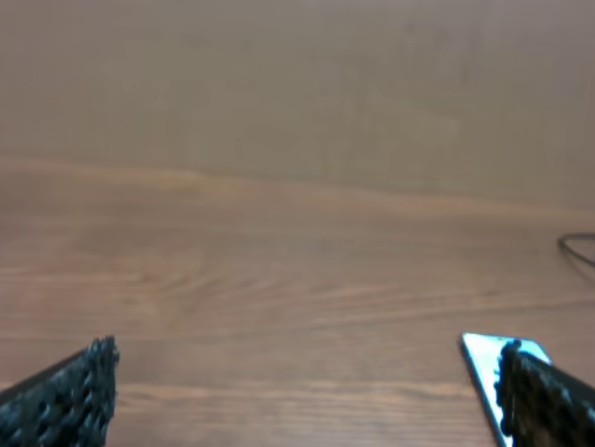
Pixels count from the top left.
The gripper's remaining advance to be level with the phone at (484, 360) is 18.3 centimetres.
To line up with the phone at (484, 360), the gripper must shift right.
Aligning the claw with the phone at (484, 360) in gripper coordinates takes 14.7 centimetres right and 18.0 centimetres down.
